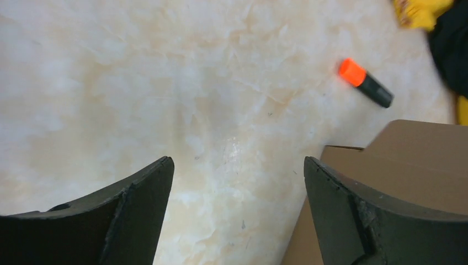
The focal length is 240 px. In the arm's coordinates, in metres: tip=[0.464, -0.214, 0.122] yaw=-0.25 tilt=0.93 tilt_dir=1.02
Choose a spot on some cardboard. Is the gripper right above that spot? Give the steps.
Cardboard: pixel (411, 165)
Going straight down, the gripper lands at: (199, 150)
Error right in the picture ≈ 0.174 m
Error up in the picture ≈ -0.011 m
Picture right, in the arm's axes = (cos(yaw), sin(yaw)) = (cos(-0.25), sin(-0.25)) = (0.969, -0.247)
Picture up, in the arm's axes = (-sin(yaw), cos(yaw)) = (0.247, 0.969)
Move = error right * picture right + error up * picture up = 0.174 * (0.969, -0.247) + (-0.011) * (0.247, 0.969) = (0.166, -0.054) m
Target = tip + move = (0.464, -0.214) + (0.166, -0.054) = (0.630, -0.268) m
Distance to move = sqrt(0.166^2 + (-0.054)^2) = 0.175 m
Lined up (within 0.02 m)? 0.175 >= 0.02, so no
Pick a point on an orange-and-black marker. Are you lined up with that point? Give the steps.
Orange-and-black marker: pixel (353, 73)
Going straight down, the gripper lands at: (199, 150)
Error right in the picture ≈ 0.203 m
Error up in the picture ≈ 0.097 m
Picture right, in the arm's axes = (cos(yaw), sin(yaw)) = (cos(-0.25), sin(-0.25)) = (0.969, -0.247)
Picture up, in the arm's axes = (-sin(yaw), cos(yaw)) = (0.247, 0.969)
Move = error right * picture right + error up * picture up = 0.203 * (0.969, -0.247) + 0.097 * (0.247, 0.969) = (0.221, 0.044) m
Target = tip + move = (0.464, -0.214) + (0.221, 0.044) = (0.685, -0.170) m
Distance to move = sqrt(0.221^2 + 0.044^2) = 0.225 m
Lined up (within 0.02 m)? 0.225 >= 0.02, so no
